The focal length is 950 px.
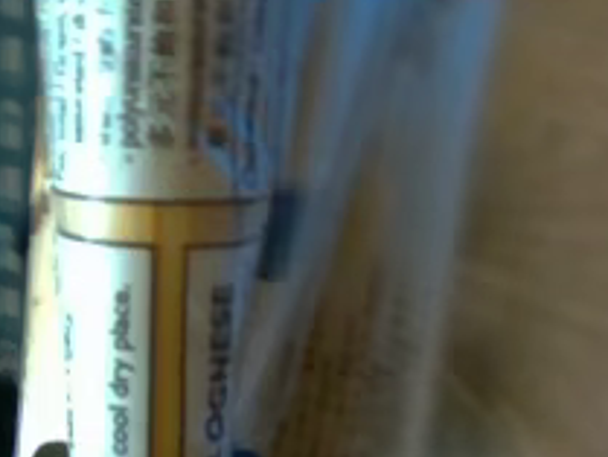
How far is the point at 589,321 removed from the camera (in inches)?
13.76

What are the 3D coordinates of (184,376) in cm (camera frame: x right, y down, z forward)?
(-0.8, 1.0, 6.5)

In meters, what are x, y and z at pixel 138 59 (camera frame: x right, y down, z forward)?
(-0.011, -0.011, 0.059)

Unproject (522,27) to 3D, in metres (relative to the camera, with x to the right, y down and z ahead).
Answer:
(0.084, -0.079, 0.379)

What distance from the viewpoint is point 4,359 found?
1.738 ft

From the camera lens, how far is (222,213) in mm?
63

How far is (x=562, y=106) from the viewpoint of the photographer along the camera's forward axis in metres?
0.359

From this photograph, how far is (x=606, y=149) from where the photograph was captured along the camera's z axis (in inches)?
13.33

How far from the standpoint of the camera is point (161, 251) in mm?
62

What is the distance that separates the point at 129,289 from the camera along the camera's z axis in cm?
6.3

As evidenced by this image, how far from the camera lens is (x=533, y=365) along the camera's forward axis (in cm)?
37.8

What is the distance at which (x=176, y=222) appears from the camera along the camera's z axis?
0.062 meters
